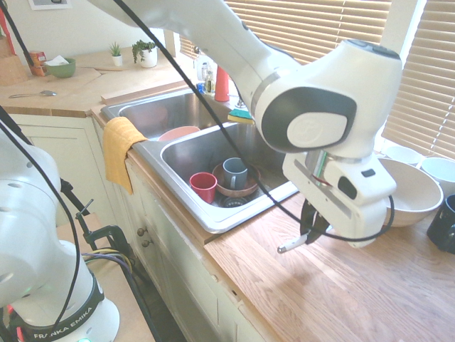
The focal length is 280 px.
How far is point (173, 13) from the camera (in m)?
0.26
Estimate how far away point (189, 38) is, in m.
0.34
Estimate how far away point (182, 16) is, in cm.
28.5
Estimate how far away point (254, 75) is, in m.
0.37
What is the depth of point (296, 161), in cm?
48.8
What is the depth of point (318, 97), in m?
0.30
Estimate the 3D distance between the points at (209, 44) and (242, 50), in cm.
4.7
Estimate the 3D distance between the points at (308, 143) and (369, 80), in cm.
9.3
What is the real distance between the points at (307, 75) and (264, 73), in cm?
6.0
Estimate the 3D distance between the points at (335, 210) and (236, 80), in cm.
23.9
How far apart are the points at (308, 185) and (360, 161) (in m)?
0.11
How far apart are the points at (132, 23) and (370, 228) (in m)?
0.37
